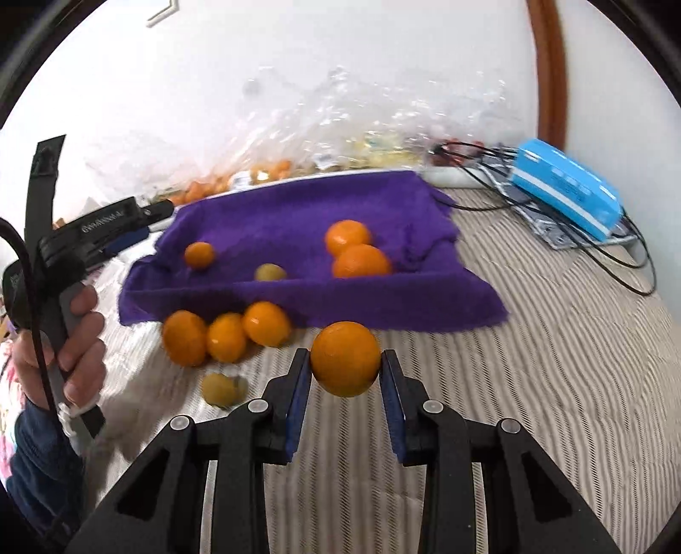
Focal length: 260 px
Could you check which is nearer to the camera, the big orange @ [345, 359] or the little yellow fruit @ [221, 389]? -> The closer one is the big orange.
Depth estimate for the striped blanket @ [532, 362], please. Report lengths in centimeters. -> Estimated at 14.5 cm.
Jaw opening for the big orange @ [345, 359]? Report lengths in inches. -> I'd say 1.2 in.
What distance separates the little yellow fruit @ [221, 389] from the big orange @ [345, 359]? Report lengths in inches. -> Estimated: 4.1 in.
